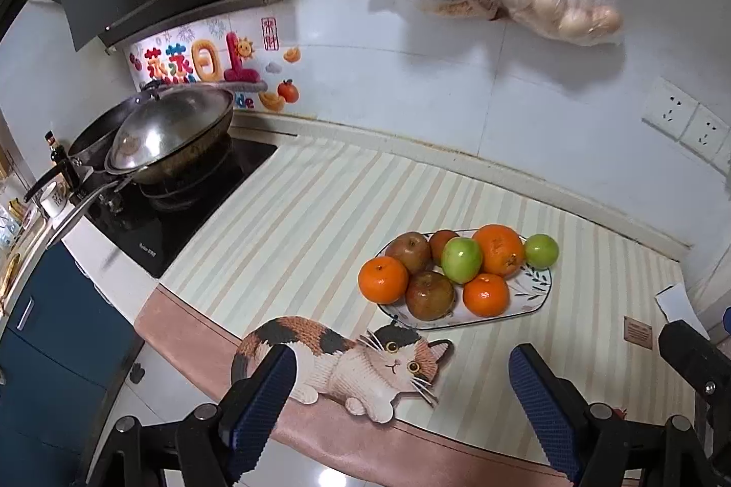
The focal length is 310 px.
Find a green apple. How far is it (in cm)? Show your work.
Pixel: (462, 258)
Edge pixels: (461, 237), (461, 283)
Size in the image = 283 - 237 = 46 px
True size ≈ 6.0 cm
Depth = focal length * true size / size in the image = 310 * 6.0 / 46 = 40.4 cm
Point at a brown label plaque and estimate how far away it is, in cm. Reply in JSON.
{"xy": [635, 332], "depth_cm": 42.4}
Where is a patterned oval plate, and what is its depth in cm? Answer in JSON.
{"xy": [530, 285], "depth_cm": 45.8}
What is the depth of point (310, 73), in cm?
55.8
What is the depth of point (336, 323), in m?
0.422
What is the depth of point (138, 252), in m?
0.466
